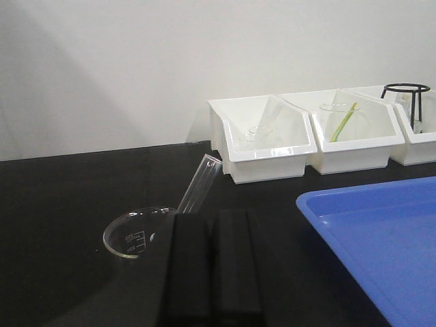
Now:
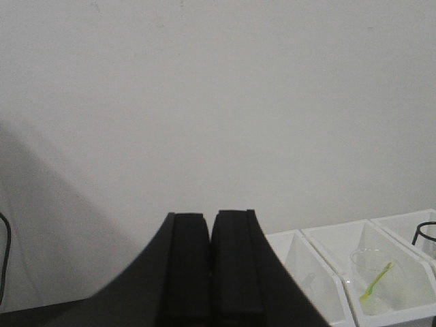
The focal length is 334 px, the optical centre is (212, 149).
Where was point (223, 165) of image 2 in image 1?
[204, 27]
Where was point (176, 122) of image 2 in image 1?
out of view
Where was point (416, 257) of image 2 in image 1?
[380, 102]
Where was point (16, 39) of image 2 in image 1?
out of view
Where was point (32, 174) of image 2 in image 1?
[9, 18]
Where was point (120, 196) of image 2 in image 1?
[100, 51]
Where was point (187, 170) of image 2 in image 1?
[167, 29]
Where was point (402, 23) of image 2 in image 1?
out of view
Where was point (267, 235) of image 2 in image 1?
[245, 97]
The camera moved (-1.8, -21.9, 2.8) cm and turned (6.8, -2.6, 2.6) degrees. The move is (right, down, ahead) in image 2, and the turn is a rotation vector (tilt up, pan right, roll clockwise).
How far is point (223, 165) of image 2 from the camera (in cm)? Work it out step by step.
Same point in image 1: (204, 27)
Lens distortion: small
Without the rotation = (204, 27) rotated by (-6.8, 2.6, -2.6) degrees = (215, 70)
Disparity in y = 70 - 165 = -95 px
Pixels from centre = 70 - 149 = -79 px
Depth = (focal length * move down - pixels from centre * move ahead) / disparity = (334 * (-21.9) - (-79) * 2.8) / (-95) = (-7314.6 - (-221.2)) / (-95) = -7093.4 / (-95) = 74.7 cm
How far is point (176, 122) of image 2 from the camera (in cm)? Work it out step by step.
Same point in image 1: out of view, so can't triangulate
Depth by eye: about 71.8 cm
